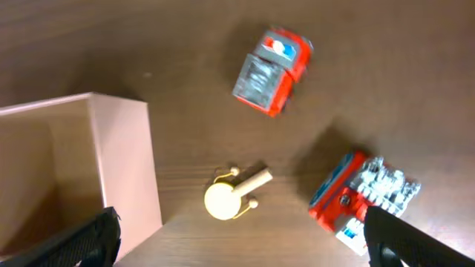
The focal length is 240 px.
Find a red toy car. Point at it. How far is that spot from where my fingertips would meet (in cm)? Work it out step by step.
Where the fingertips would meet: at (234, 221), depth: about 9.5 cm
Red toy car: at (274, 67), depth: about 24.0 cm
Forward = object depth - fingertip depth = 24.0 - 9.5 = 14.5 cm
Right of the fingertips: about 4.0 cm
Down from the fingertips: about -10.0 cm
Straight-line distance = sqrt(forward^2 + right^2 + down^2) = sqrt(14.5^2 + 4.0^2 + (-10.0)^2) = 18.1 cm
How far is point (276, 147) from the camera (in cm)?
31.3
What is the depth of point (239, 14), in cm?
31.9
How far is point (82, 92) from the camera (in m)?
0.378
